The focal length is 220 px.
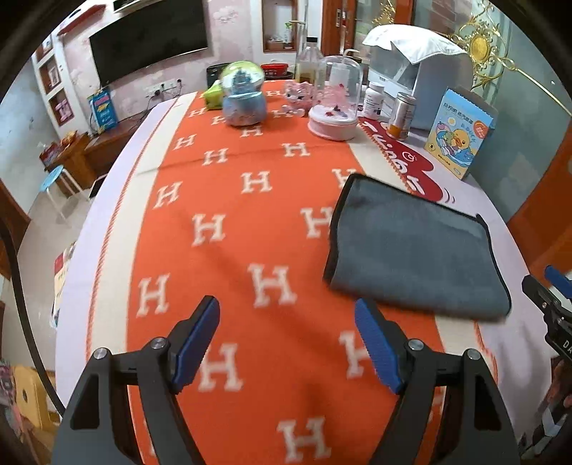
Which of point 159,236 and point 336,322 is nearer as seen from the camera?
point 336,322

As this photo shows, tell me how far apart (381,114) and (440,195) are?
0.32 metres

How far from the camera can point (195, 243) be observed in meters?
0.27

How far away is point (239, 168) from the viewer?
35.2 centimetres

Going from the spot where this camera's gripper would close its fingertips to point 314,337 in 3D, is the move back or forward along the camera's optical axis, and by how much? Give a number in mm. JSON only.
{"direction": "forward", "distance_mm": 75}

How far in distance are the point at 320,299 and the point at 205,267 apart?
138mm

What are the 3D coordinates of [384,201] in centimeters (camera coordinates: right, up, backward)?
(14.4, 5.9, -29.3)

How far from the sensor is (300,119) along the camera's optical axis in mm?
458

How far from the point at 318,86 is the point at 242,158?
0.21m

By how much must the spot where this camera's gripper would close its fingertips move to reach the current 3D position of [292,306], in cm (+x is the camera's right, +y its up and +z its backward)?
(0.8, -3.3, -9.4)

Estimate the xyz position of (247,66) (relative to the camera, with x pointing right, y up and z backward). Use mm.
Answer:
(-79, 371, -349)

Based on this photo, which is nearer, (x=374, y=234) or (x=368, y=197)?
(x=374, y=234)

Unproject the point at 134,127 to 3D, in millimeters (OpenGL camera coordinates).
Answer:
(-1278, 977, -1362)

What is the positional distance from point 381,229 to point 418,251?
60 mm

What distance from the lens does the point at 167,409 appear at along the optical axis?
0.04 metres

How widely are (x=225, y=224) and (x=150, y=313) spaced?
0.15m

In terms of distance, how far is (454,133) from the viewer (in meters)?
0.32

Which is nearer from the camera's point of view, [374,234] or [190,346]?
[190,346]

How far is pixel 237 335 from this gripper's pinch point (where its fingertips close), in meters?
0.11

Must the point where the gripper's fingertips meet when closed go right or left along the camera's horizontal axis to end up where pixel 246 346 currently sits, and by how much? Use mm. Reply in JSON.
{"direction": "left", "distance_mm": 38}

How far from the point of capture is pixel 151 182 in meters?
0.34

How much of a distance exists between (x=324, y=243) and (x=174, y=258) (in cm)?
19.2

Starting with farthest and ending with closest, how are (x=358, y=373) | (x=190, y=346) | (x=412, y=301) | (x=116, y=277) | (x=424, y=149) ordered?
(x=424, y=149) > (x=116, y=277) > (x=412, y=301) > (x=358, y=373) > (x=190, y=346)

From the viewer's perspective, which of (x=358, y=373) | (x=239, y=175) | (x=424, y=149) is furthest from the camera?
(x=424, y=149)

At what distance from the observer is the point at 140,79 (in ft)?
4.19

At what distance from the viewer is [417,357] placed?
0.212ft

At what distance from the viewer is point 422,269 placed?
234 mm
